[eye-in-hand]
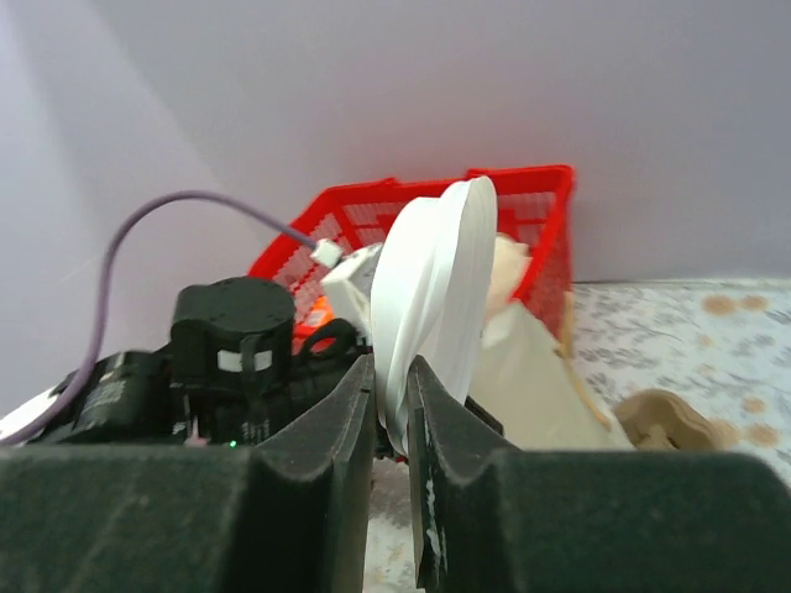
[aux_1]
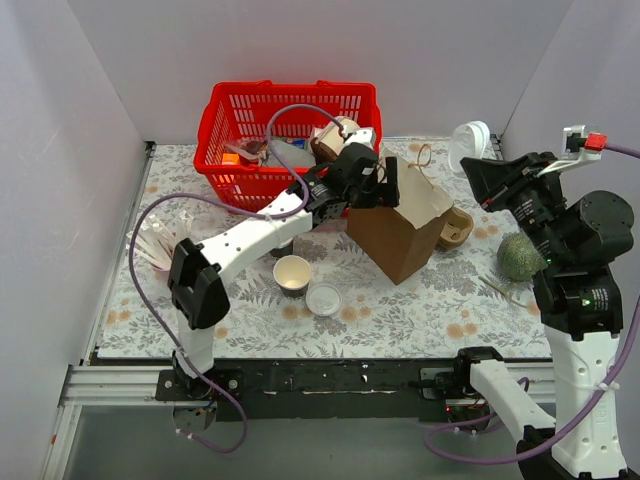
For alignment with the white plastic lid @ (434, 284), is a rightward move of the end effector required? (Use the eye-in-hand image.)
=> yes
